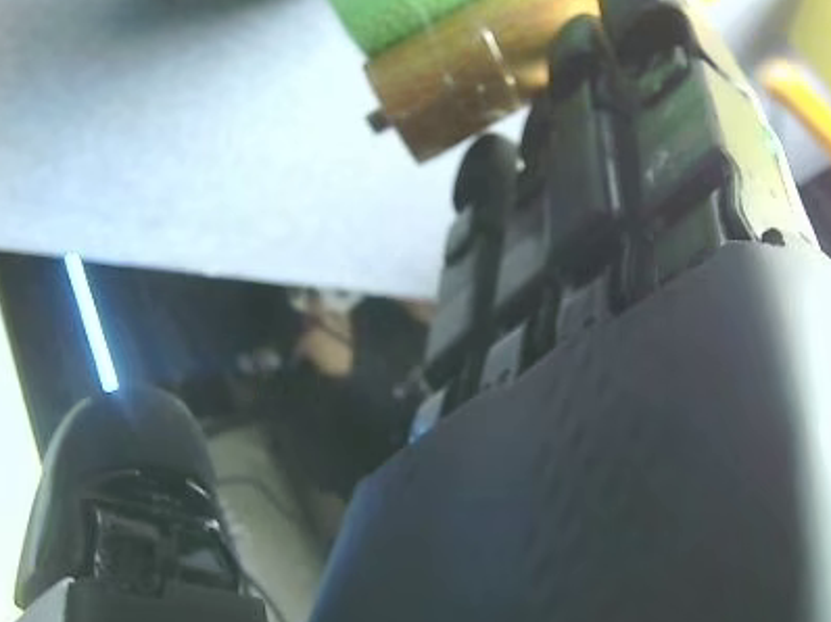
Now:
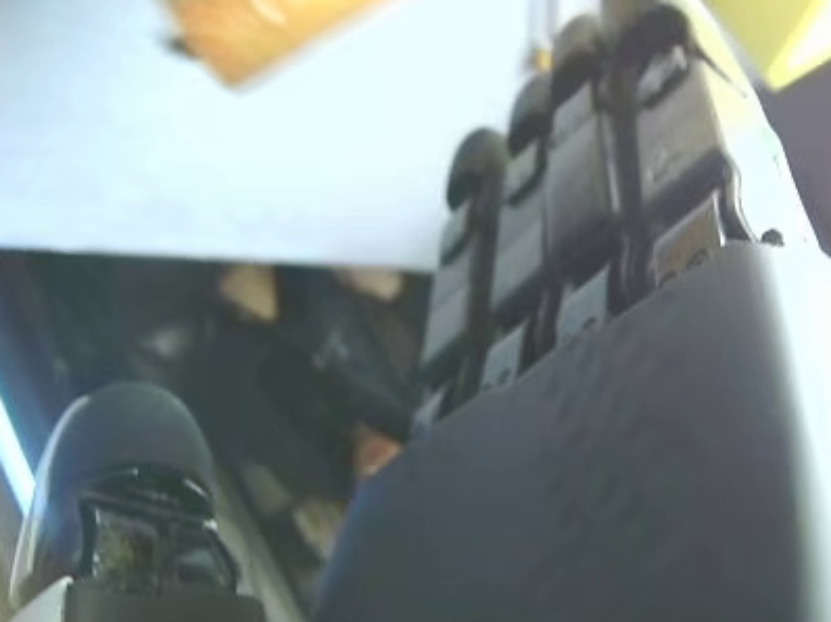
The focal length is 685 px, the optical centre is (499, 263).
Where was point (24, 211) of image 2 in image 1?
[183, 237]
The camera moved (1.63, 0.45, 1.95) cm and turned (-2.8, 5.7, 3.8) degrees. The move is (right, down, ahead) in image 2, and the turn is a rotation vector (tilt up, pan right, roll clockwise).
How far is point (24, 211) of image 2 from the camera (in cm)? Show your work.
Same point in image 1: (183, 237)
Lens distortion: small
Corrected for the turn = (183, 237) rotated by (2.8, -5.7, -3.8) degrees = (93, 226)
Parallax in x = 93 - 24 = 69 px
Pixels from centre = 93 - 499 = -406 px
Depth = (focal length * move right - pixels from centre * move ahead) / parallax = (685 * 1.63 - (-406) * 1.95) / 69 = (1116.55 - (-791.7)) / 69 = 1908.25 / 69 = 27.7 cm
